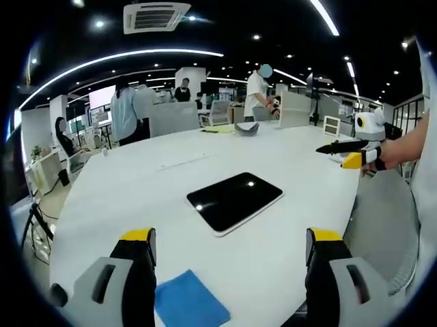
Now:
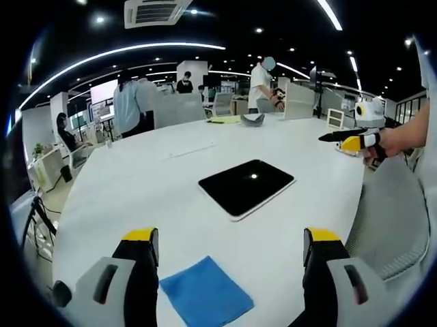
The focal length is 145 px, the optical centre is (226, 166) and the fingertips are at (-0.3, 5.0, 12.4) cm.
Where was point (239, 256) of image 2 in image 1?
[220, 271]
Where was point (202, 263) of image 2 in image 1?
[184, 276]
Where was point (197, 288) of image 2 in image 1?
[179, 298]
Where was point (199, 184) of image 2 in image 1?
[187, 197]
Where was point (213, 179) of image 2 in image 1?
[201, 193]
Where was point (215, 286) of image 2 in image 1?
[195, 298]
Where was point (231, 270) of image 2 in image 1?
[211, 284]
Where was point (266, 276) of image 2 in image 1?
[246, 291]
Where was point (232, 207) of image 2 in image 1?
[217, 222]
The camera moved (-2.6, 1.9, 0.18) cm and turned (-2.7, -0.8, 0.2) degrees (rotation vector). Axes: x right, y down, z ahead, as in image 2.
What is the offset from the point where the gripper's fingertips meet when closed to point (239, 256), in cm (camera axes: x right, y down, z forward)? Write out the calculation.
Match in image 1: (220, 271)
Lens distortion: too large to triangulate
Depth by eye ≈ 19.9 cm
Right of the camera ≈ 2.1 cm
Down from the camera ≈ 14.4 cm
From the fingertips = (right, down, depth) - fingertips = (2.1, 14.4, 19.9) - (-0.3, 5.0, 12.4) = (2.4, 9.4, 7.5) cm
Would the fingertips close on that exact spot? no
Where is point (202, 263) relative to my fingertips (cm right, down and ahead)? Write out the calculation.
Match in image 1: (184, 276)
Lens distortion: too large to triangulate
Depth by eye ≈ 17.3 cm
Right of the camera ≈ -3.5 cm
Down from the camera ≈ 14.0 cm
From the fingertips = (right, down, depth) - fingertips = (-3.5, 14.0, 17.3) - (-0.3, 5.0, 12.4) = (-3.2, 9.0, 4.9) cm
Would the fingertips close on that exact spot? no
